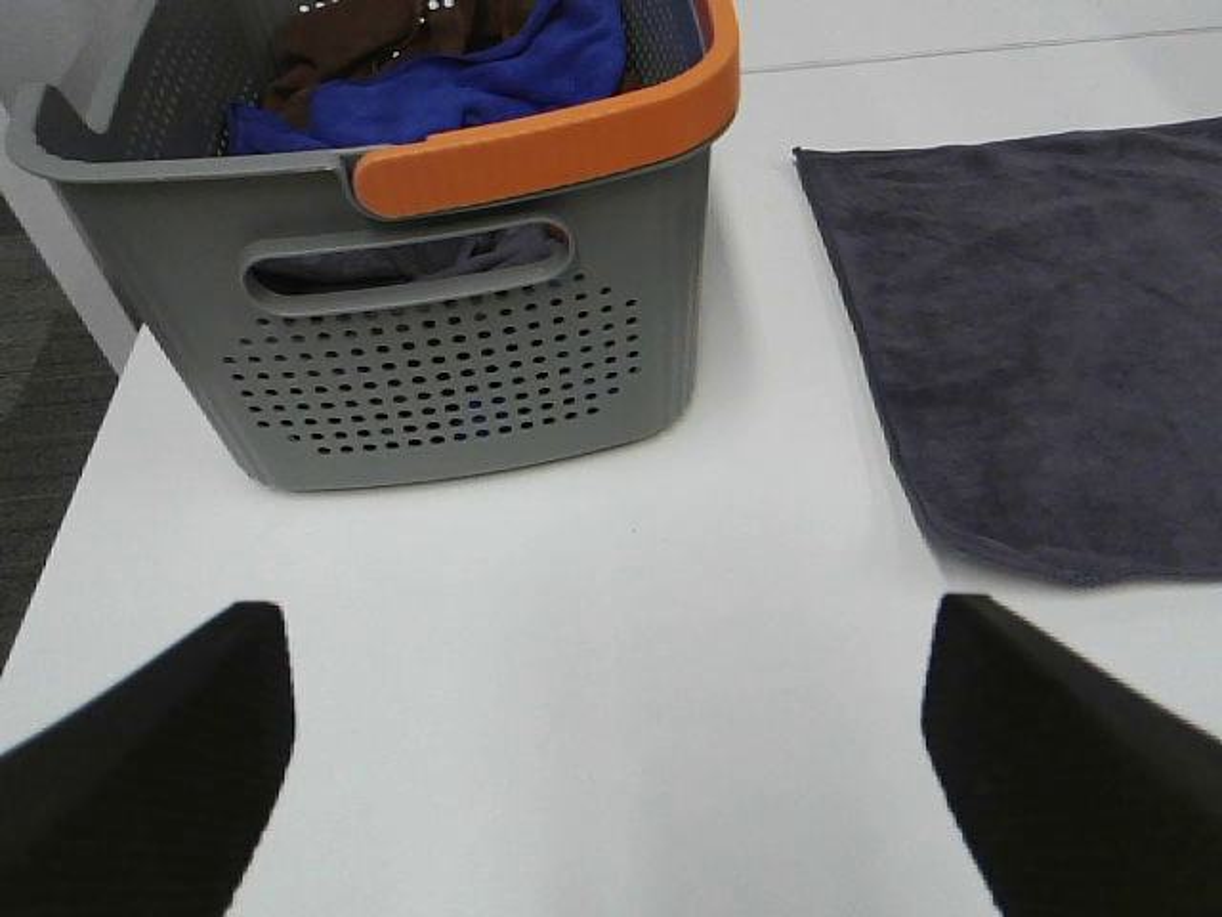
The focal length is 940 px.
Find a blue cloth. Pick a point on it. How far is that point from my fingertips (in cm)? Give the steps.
Where the fingertips would meet: at (606, 665), depth ≈ 12.1 cm
Blue cloth: at (566, 58), depth ≈ 57.5 cm
Ahead = object depth - fingertip depth = 57.5 - 12.1 = 45.4 cm
Right of the fingertips ≈ -2.5 cm
Down from the fingertips ≈ -25.0 cm
Total distance = sqrt(ahead^2 + right^2 + down^2) = sqrt(45.4^2 + (-2.5)^2 + (-25.0)^2) = 51.9 cm
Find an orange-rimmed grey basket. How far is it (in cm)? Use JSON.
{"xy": [554, 358], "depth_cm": 39.9}
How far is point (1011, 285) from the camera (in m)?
0.525
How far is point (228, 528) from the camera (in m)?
0.449
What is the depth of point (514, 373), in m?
0.401
